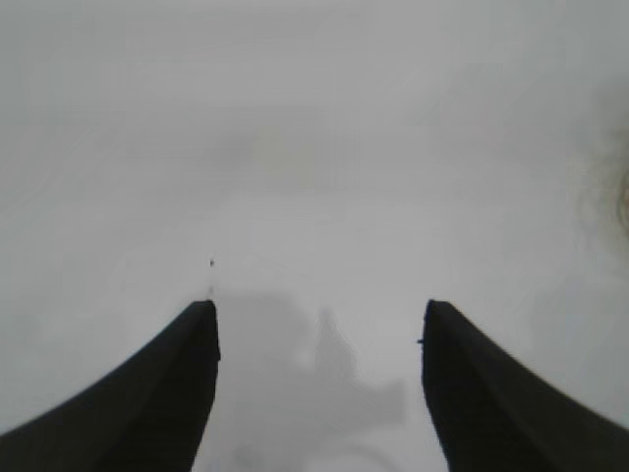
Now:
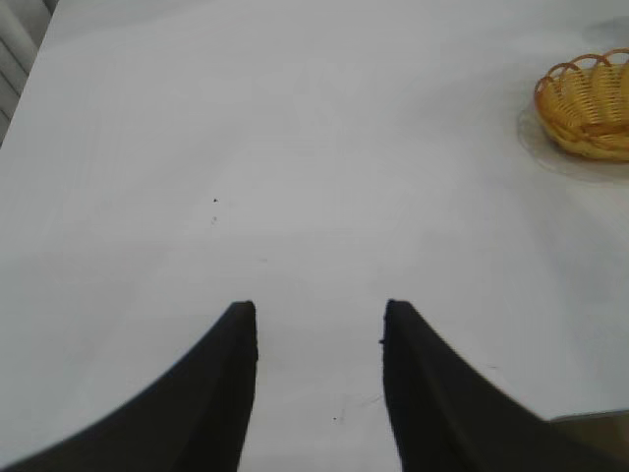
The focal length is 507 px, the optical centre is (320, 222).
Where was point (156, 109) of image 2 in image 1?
[147, 100]
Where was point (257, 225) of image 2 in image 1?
[266, 307]
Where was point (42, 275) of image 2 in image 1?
[16, 346]
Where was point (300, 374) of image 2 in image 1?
out of view
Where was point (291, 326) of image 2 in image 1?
[295, 457]
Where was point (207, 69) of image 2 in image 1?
[215, 33]
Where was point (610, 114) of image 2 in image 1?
out of view
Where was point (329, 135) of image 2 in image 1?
[368, 172]
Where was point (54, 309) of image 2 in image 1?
[31, 393]
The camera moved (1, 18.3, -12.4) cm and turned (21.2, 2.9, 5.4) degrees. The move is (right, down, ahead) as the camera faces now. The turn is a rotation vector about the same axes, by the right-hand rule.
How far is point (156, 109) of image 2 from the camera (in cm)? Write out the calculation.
In image 1: (147, 100)
Lens distortion: small
Without the rotation = (147, 100) rotated by (-21.2, -2.9, -5.4) degrees = (118, 308)
Disparity in y = 308 − 109 = 199 px
Pixels from centre = 308 − 222 = 86 px
Depth = (focal length × move down − pixels from centre × move ahead) / disparity = (507 × 18.3 − 86 × (-12.4)) / 199 = (9278.1 − (-1066.4)) / 199 = 10344.5 / 199 = 52.0 cm
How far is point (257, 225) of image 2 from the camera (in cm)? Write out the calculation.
In image 1: (266, 307)
Lens distortion: small
Without the rotation = (266, 307) rotated by (-21.2, -2.9, -5.4) degrees = (249, 532)
Disparity in y = 532 − 225 = 307 px
Pixels from centre = 532 − 222 = 310 px
Depth = (focal length × move down − pixels from centre × move ahead) / disparity = (507 × 18.3 − 310 × (-12.4)) / 307 = (9278.1 − (-3844)) / 307 = 13122.1 / 307 = 42.7 cm
